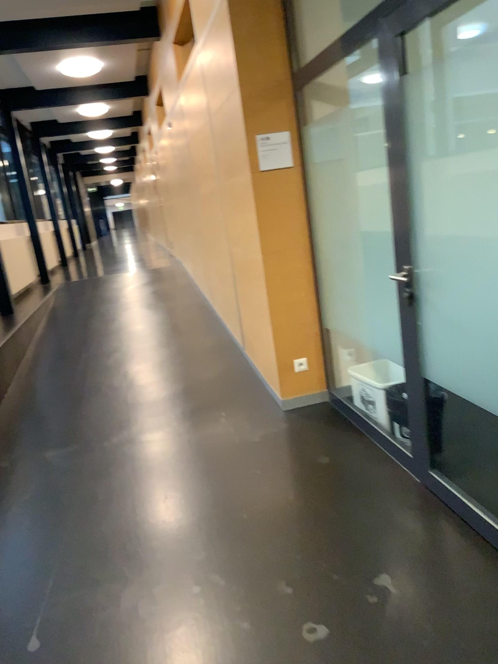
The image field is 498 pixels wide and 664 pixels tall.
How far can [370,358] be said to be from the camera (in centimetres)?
308

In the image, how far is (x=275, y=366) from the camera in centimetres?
369

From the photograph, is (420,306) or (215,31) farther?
(215,31)

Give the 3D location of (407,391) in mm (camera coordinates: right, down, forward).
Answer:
(735, 309, 2541)

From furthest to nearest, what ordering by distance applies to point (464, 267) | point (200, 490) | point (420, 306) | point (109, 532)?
1. point (200, 490)
2. point (109, 532)
3. point (420, 306)
4. point (464, 267)

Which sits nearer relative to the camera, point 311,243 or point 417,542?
point 417,542

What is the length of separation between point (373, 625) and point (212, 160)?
11.7 feet

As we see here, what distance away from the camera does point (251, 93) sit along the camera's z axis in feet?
10.8

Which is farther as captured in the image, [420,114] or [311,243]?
[311,243]

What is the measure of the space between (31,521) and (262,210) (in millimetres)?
2157

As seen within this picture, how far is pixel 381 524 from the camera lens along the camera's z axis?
2324 millimetres

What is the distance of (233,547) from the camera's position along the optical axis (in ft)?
7.56

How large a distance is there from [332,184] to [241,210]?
681 millimetres

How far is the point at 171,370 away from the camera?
4.71 metres

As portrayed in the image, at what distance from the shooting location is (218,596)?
2029 mm

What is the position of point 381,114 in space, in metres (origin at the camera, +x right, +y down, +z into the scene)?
(0.56, -0.89, 2.32)

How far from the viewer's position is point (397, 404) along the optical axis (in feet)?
9.25

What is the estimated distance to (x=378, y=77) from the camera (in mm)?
3141

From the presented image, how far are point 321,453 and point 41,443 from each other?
1894mm

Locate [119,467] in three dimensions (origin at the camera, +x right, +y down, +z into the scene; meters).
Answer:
(-0.74, 0.82, 3.18)

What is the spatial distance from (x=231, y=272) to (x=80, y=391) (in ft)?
5.17

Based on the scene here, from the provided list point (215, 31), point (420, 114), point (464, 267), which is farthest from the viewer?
point (215, 31)

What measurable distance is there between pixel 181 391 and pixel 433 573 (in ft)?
8.44
